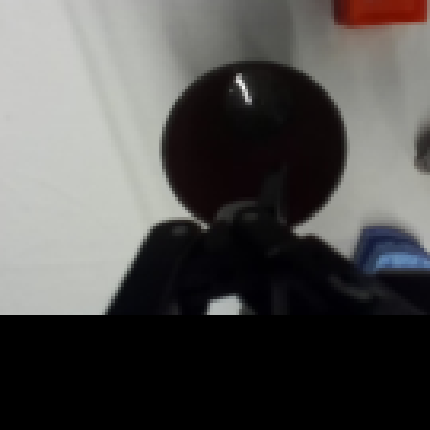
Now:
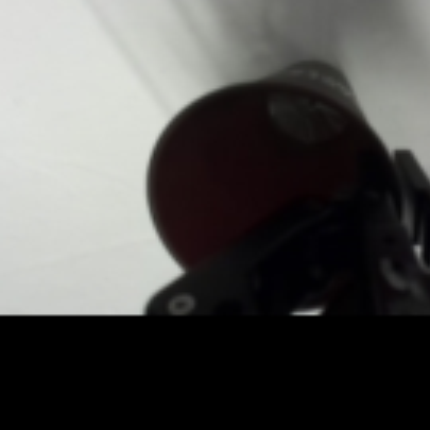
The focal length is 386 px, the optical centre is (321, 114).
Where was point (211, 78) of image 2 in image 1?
hidden
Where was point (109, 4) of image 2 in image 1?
[120, 59]
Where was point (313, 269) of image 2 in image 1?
on the gripper
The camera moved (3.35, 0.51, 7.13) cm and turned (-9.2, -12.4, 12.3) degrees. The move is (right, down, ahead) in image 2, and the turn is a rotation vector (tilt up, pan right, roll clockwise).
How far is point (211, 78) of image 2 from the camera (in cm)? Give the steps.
In image 1: hidden, so can't triangulate
Depth by eye ≈ 25.4 cm
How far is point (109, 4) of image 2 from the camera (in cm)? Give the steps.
In image 1: (120, 59)
Lens distortion: small
Without the rotation = (120, 59) rotated by (9.2, 12.4, -12.3) degrees = (200, 35)
Parallax in x = 200 − 109 = 91 px
Pixels from centre = 200 − 321 = -121 px
Depth = (focal length × move right − pixels from centre × move ahead) / parallax = (386 × 3.35 − (-121) × 7.13) / 91 = (1293.1 − (-862.73)) / 91 = 2155.83 / 91 = 23.7 cm
